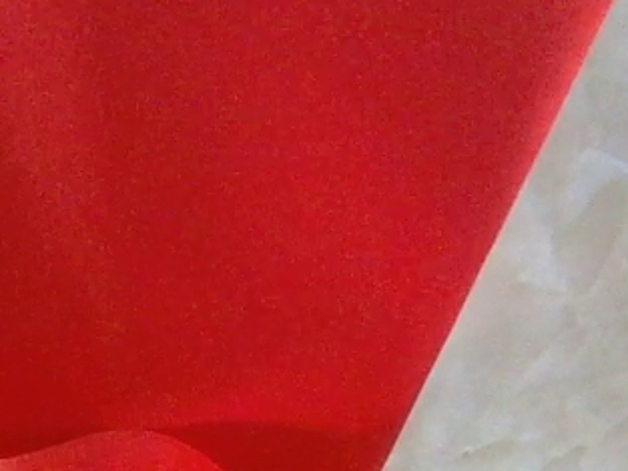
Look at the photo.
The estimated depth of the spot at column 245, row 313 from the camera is 10.9 cm.
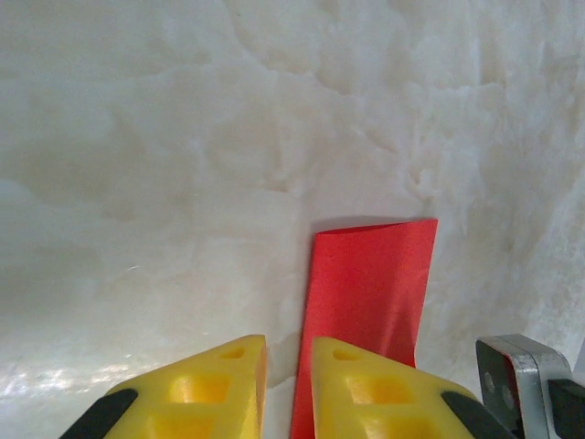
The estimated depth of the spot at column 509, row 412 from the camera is 16.9 cm.
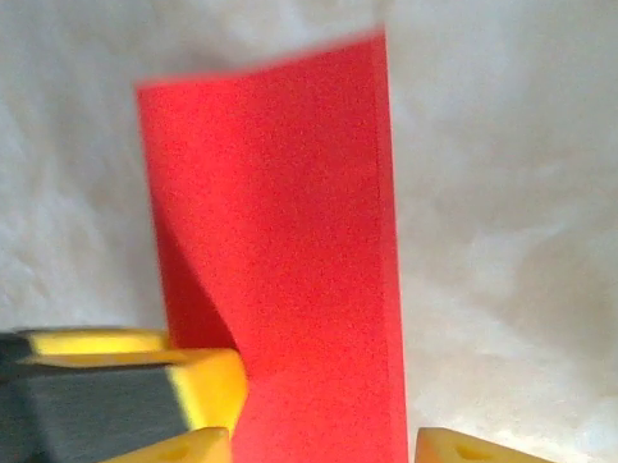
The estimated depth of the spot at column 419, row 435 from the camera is 8.8 cm.
